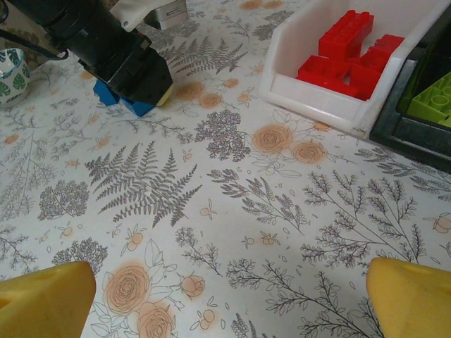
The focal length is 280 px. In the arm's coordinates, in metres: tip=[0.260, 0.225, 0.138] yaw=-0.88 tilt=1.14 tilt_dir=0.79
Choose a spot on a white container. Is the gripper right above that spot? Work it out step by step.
White container: at (407, 19)
Going straight down, the gripper lands at: (268, 332)
Offset right in the picture ≈ 0.185 m
Offset up in the picture ≈ 0.278 m
Picture right, in the arm's axes = (cos(yaw), sin(yaw)) = (cos(-0.88), sin(-0.88)) = (0.637, -0.771)
Picture up, in the arm's axes = (-sin(yaw), cos(yaw)) = (0.771, 0.637)
Move = offset right × picture right + offset up × picture up = 0.185 × (0.637, -0.771) + 0.278 × (0.771, 0.637) = (0.332, 0.034) m
Goal = tip + move = (0.260, 0.225) + (0.332, 0.034) = (0.592, 0.259) m
Length of the move = √(0.332² + 0.034²) = 0.334 m
Lined up (within 0.02 m)? 0.334 ≥ 0.02, so no
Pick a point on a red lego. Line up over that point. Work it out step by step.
Red lego: at (340, 44)
Going straight down, the gripper lands at: (268, 332)
Offset right in the picture ≈ 0.108 m
Offset up in the picture ≈ 0.251 m
Picture right, in the arm's axes = (cos(yaw), sin(yaw)) = (cos(-0.88), sin(-0.88)) = (0.637, -0.771)
Picture up, in the arm's axes = (-sin(yaw), cos(yaw)) = (0.771, 0.637)
Move = offset right × picture right + offset up × picture up = 0.108 × (0.637, -0.771) + 0.251 × (0.771, 0.637) = (0.262, 0.077) m
Goal = tip + move = (0.260, 0.225) + (0.262, 0.077) = (0.522, 0.302) m
Length of the move = √(0.262² + 0.077²) = 0.273 m
Lined up before the move (within 0.02 m)? 0.273 ≥ 0.02, so no
